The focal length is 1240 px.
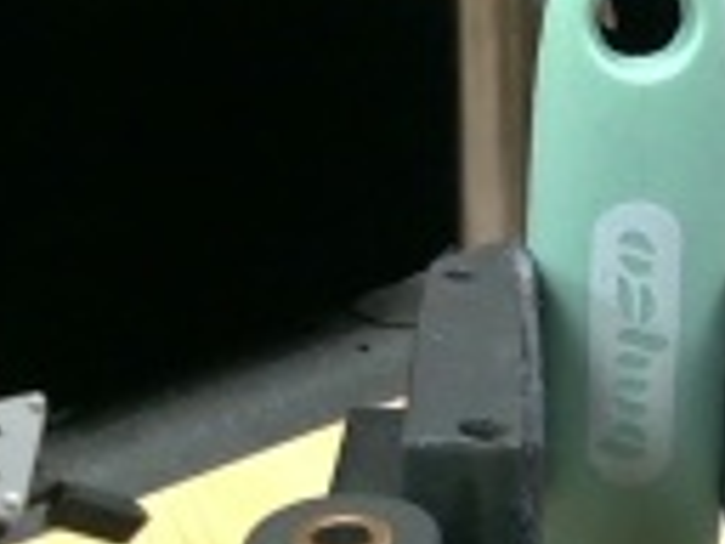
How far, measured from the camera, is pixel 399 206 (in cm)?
184.4

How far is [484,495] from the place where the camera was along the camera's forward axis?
7.5 centimetres

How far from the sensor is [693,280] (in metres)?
0.10

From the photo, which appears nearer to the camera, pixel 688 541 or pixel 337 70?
pixel 688 541

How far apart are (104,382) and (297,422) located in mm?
267

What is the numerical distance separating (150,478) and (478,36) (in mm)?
1584

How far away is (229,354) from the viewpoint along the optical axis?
180.9cm

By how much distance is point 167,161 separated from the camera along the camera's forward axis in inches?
63.84

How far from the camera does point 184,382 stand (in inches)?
74.20

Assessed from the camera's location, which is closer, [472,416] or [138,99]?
[472,416]

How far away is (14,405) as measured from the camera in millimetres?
477

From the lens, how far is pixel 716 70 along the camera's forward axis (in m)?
0.09

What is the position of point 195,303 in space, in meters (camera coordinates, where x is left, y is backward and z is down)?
(0.222, -1.733, 0.042)

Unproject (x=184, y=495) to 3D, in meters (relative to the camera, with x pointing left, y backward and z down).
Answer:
(0.094, -0.685, 0.121)

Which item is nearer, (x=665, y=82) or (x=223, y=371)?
(x=665, y=82)

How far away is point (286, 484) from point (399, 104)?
3.742 ft

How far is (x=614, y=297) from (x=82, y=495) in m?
0.48

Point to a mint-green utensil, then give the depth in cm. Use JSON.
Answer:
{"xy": [631, 410], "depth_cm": 10.3}
